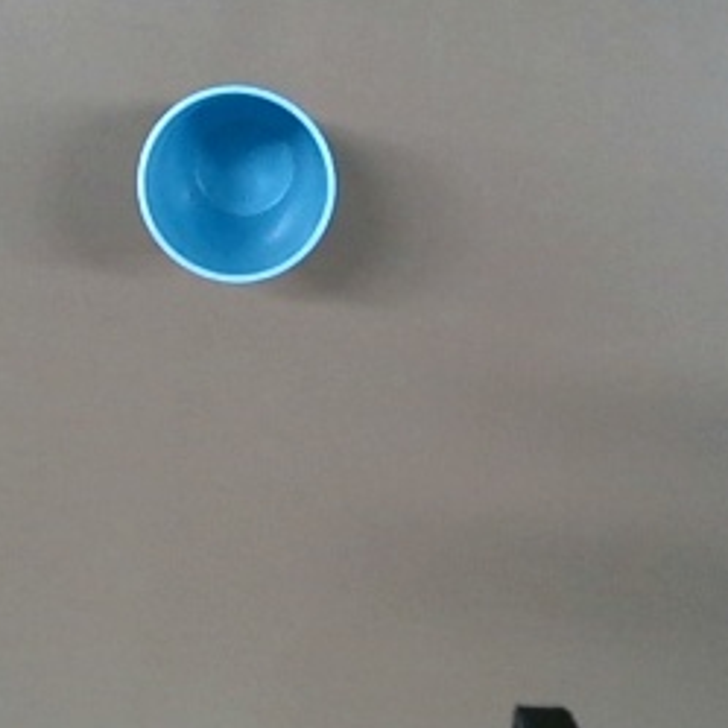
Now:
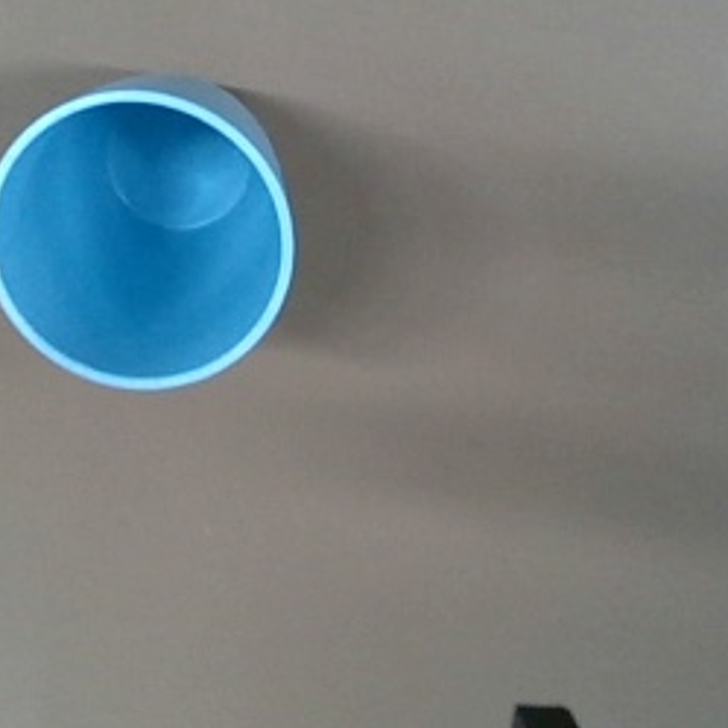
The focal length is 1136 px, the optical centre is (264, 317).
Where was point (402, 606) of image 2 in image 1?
[415, 497]
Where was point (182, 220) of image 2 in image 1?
[246, 208]
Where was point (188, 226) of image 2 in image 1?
[250, 212]
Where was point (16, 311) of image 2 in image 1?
[158, 232]
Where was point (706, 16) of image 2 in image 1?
[596, 50]
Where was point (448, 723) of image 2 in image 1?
[456, 594]
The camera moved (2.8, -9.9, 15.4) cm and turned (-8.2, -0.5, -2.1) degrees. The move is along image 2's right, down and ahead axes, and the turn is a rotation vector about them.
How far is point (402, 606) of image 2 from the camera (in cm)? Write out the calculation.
In image 1: (415, 497)
Lens distortion: small
With the camera's turn undone = (415, 497) rotated by (8.2, 0.5, 2.1) degrees = (419, 339)
Shift in y = 339 - 606 = -267 px
Pixels from centre = 339 - 317 = 22 px
Depth = (focal length × move down - pixels from centre × move ahead) / shift = (1136 × (-9.9) - 22 × 15.4) / (-267) = (-11246.4 - 338.8) / (-267) = -11585.2 / (-267) = 43.4 cm
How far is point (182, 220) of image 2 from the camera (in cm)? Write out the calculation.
In image 1: (246, 208)
Lens distortion: small
With the camera's turn undone = (246, 208) rotated by (8.2, 0.5, 2.1) degrees = (263, 40)
Shift in y = 40 - 220 = -180 px
Pixels from centre = 40 - 317 = -277 px
Depth = (focal length × move down - pixels from centre × move ahead) / shift = (1136 × (-9.9) - (-277) × 15.4) / (-180) = (-11246.4 - (-4265.8)) / (-180) = -6980.6 / (-180) = 38.8 cm
